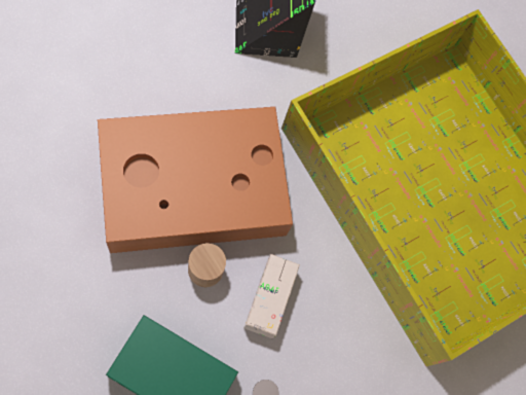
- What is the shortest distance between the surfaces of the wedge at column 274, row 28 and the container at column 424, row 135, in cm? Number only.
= 5.7
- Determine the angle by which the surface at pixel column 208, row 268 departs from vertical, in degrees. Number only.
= 90
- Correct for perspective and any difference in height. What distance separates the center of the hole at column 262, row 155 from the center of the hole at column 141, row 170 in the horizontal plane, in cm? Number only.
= 10.6
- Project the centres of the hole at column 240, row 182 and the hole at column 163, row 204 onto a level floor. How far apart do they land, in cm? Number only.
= 6.9
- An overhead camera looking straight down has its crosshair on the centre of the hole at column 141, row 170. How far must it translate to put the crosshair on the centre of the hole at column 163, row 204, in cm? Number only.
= 3.6
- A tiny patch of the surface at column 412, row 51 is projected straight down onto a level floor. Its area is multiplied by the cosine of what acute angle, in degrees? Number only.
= 90
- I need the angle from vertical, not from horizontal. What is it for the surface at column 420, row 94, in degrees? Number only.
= 90
